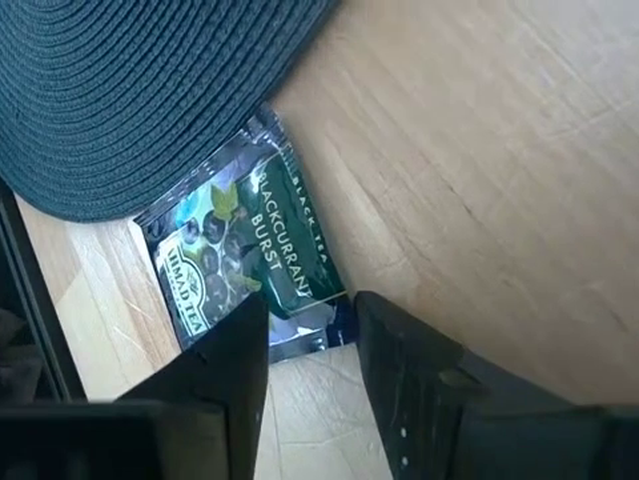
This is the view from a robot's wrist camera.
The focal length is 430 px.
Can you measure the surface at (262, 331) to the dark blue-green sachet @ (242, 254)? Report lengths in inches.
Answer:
About 1.5 in
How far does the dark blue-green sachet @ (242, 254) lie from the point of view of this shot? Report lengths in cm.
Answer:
About 11.2 cm
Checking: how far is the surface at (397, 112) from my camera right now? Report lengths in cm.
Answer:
About 9.5 cm
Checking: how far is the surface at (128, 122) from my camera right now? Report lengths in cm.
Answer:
About 14.0 cm
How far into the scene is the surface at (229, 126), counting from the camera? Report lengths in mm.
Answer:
About 118 mm
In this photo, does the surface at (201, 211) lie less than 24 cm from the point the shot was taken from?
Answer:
Yes
